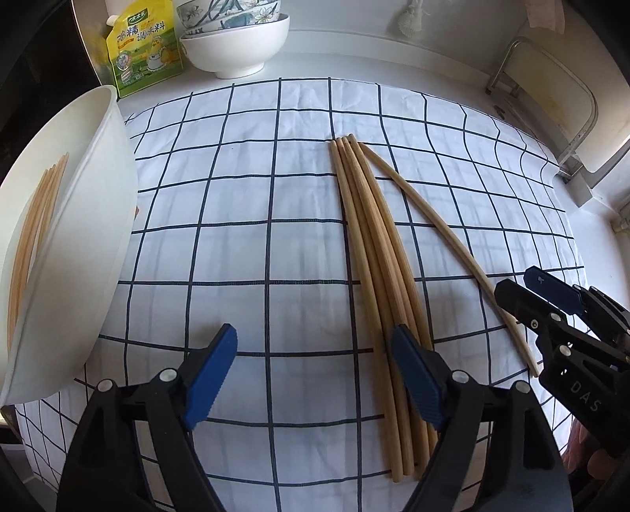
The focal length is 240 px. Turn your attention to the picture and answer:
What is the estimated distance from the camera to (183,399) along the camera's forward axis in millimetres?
61

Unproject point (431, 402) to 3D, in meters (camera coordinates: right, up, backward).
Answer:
(0.040, -0.047, -0.065)

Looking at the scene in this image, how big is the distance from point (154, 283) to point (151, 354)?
44mm

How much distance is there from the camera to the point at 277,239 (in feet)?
0.462

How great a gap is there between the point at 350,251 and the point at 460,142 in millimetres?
180

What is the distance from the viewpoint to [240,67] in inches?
7.95

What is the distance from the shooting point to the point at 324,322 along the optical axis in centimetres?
12.5

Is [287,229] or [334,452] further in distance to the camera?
[287,229]

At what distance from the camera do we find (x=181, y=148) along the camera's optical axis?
0.167 metres

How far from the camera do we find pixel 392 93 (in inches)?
7.00

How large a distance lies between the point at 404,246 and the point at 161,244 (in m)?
0.159

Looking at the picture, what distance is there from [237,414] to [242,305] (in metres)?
0.061

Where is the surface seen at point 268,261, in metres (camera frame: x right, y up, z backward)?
(-0.026, 0.002, -0.135)

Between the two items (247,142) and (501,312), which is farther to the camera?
(247,142)

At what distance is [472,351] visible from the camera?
0.122 meters

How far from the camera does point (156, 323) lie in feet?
0.387

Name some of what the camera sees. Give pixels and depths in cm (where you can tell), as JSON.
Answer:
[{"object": "white tub", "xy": [99, 236]}, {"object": "single chopstick", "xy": [445, 236], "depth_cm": 15.0}, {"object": "checked cloth", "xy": [236, 236], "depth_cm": 14.0}, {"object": "yellow-green seasoning pouch", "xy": [142, 51]}]

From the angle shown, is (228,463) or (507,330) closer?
(228,463)
